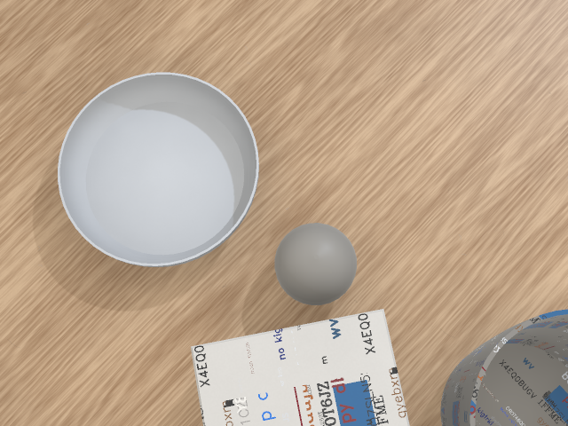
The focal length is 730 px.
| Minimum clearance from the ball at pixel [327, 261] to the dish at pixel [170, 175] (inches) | 0.9 |
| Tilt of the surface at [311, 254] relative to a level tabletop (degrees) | 8 |
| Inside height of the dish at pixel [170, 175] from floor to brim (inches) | 0.7 |
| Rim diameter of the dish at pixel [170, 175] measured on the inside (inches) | 3.8 |
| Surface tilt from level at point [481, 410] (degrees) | 0 |
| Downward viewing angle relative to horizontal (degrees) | 77 |
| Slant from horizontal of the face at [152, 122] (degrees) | 0 |
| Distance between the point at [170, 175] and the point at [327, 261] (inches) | 3.9 |
